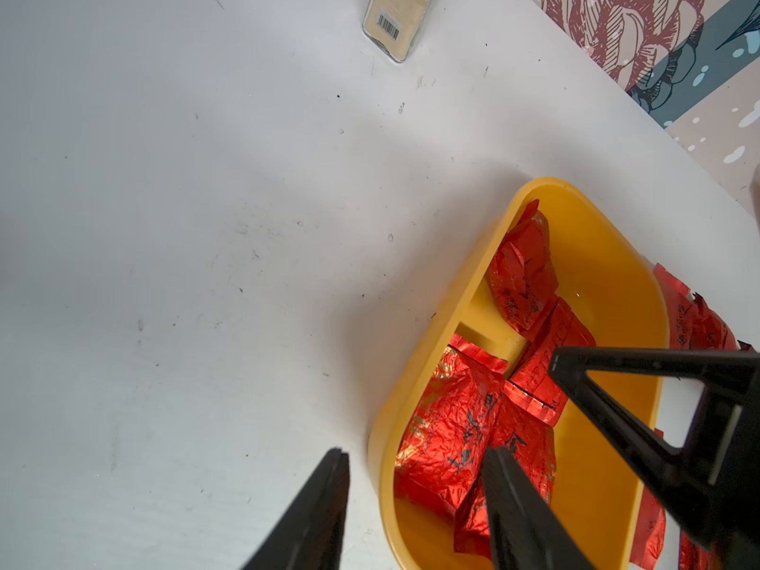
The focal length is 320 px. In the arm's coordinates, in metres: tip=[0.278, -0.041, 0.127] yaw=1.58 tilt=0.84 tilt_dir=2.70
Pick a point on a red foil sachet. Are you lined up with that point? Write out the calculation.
Red foil sachet: at (521, 434)
Spot straight below the gripper: (338, 415)
Error right in the image ≈ 0.116 m
Error up in the image ≈ -0.015 m
Image right, in the arm's axes = (cos(yaw), sin(yaw)) = (cos(1.58), sin(1.58)) = (-0.009, 1.000)
Image up, in the arm's axes = (-sin(yaw), cos(yaw)) = (-1.000, -0.009)
Move = error right * image right + error up * image up = 0.116 * (-0.009, 1.000) + (-0.015) * (-1.000, -0.009) = (0.014, 0.116) m
New position = tip + move = (0.278, -0.041) + (0.014, 0.116) = (0.292, 0.075) m
Distance to move = sqrt(0.014^2 + 0.116^2) = 0.117 m
Lined up (within 0.02 m)? 0.117 >= 0.02, so no
